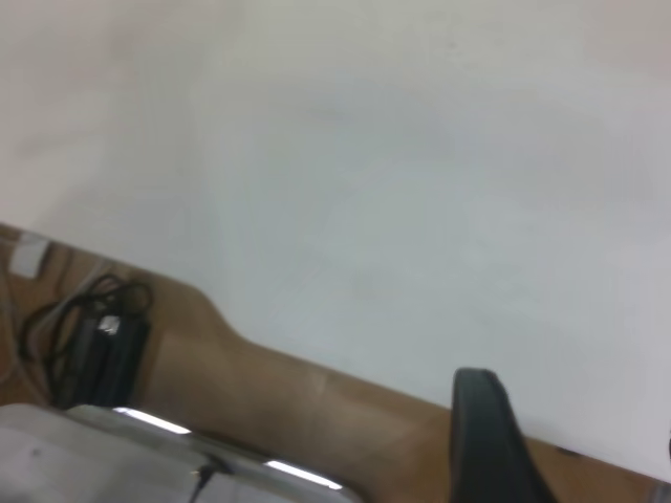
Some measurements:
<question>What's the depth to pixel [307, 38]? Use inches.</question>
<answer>19.2 inches</answer>
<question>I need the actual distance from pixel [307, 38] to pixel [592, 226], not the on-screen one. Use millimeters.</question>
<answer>249 millimeters</answer>
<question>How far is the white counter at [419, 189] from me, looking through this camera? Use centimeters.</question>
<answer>45.5 centimeters</answer>
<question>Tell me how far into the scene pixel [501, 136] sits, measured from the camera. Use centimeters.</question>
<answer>45.6 centimeters</answer>
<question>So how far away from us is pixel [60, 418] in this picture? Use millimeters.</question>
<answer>822 millimeters</answer>
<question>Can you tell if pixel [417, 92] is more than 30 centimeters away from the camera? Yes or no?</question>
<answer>yes</answer>
